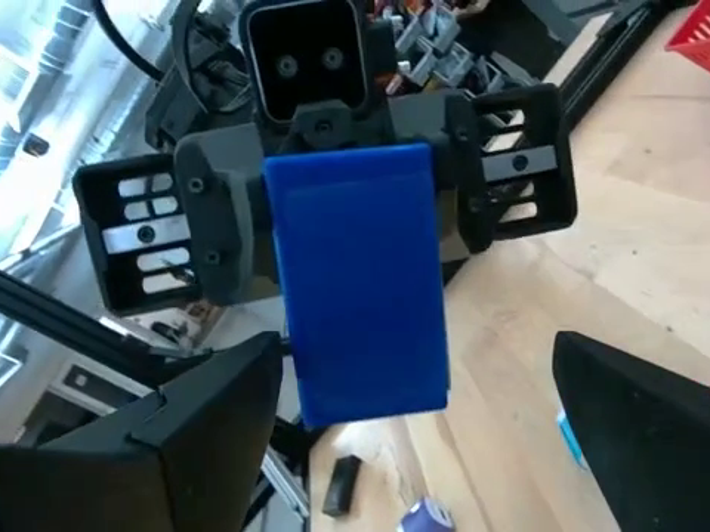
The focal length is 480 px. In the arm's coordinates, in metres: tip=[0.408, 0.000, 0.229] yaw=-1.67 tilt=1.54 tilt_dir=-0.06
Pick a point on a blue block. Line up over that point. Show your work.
Blue block: pixel (357, 281)
Spot straight below the gripper: (416, 352)
Offset right in the image ≈ 0.003 m
Offset up in the image ≈ 0.005 m
Image right, in the arm's axes = (cos(yaw), sin(yaw)) = (cos(-1.67), sin(-1.67)) = (-0.099, -0.995)
Image up, in the arm's axes = (-sin(yaw), cos(yaw)) = (0.995, -0.099)
Move = offset right · image right + offset up · image up = 0.003 · (-0.099, -0.995) + 0.005 · (0.995, -0.099) = (0.005, -0.003) m
Goal = tip + move = (0.408, 0.000) + (0.005, -0.003) = (0.413, -0.003) m
Length of the move = √(0.005² + (-0.003)²) = 0.006 m
Lined up already (within 0.02 m)? 0.006 < 0.02, so yes
